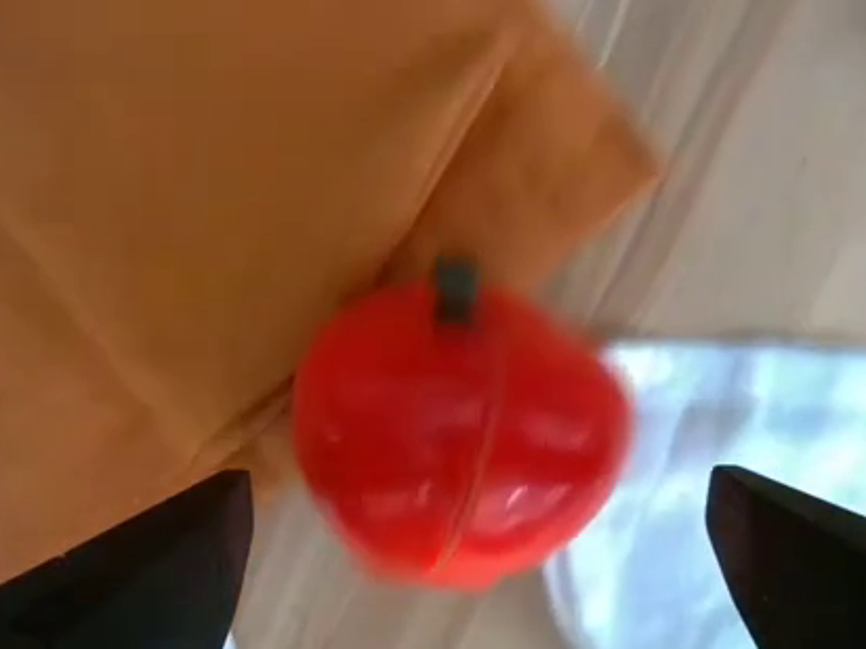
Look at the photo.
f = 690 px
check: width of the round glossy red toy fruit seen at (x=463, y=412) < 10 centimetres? Yes.
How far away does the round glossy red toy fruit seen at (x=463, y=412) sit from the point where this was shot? 10.5 centimetres.
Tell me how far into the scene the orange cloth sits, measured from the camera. 14.7 centimetres.
